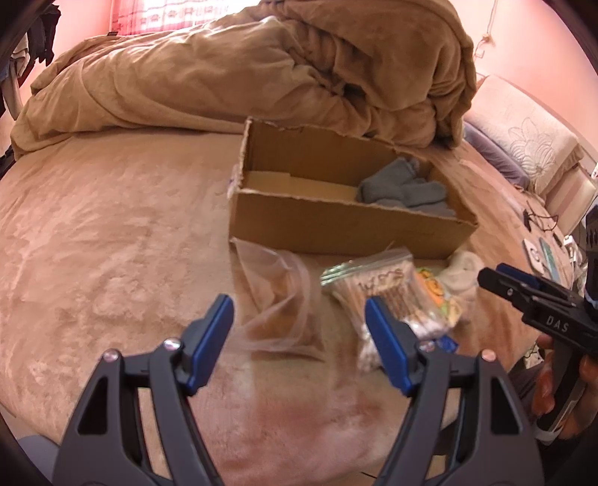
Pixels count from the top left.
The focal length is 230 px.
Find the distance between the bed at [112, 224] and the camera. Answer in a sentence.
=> It's 17.5 centimeters away.
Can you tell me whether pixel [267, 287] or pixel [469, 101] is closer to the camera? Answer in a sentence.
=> The closer one is pixel [267, 287].
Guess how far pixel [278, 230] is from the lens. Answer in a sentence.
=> I'd say 17.1 centimeters.
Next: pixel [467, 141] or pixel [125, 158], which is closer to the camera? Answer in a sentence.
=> Pretty sure it's pixel [125, 158].
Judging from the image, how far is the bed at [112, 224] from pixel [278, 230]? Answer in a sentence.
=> It's about 17.1 centimeters.
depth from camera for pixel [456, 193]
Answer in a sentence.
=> That's 23.0 centimeters.
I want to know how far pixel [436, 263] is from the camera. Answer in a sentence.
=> It's about 23.5 centimeters away.
